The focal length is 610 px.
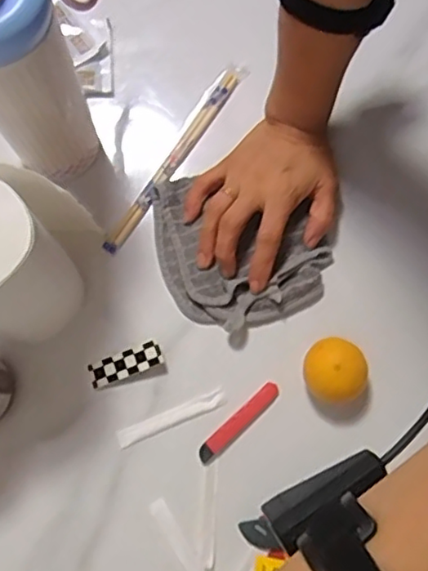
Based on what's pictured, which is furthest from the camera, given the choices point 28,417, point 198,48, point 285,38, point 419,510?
point 198,48

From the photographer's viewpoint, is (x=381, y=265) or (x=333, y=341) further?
(x=381, y=265)

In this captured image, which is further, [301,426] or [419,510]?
[301,426]

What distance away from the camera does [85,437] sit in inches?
18.98

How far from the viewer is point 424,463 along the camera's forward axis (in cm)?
29.1

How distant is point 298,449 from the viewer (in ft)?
1.58

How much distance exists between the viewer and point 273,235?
1.557 ft

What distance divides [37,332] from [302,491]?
9.82 inches

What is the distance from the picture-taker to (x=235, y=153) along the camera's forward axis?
0.51 metres

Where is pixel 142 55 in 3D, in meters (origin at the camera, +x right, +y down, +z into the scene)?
(-0.067, -0.216, 0.559)

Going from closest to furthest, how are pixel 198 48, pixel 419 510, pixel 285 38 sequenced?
pixel 419 510
pixel 285 38
pixel 198 48

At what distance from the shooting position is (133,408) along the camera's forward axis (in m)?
0.49

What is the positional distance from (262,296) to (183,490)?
0.16 metres

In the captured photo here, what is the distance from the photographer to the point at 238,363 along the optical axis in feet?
1.63

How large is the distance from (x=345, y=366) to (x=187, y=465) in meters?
0.14

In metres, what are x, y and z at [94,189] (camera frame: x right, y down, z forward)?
(-0.107, -0.087, 0.540)

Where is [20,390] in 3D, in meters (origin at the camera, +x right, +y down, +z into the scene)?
(-0.153, 0.082, 0.485)

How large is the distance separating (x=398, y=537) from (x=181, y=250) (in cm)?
29.7

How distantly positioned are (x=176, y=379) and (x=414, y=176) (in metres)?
0.27

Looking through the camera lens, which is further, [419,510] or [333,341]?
[333,341]

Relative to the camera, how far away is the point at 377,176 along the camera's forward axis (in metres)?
0.53

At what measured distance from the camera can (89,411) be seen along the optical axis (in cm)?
48.6

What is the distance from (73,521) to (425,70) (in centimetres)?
49.1
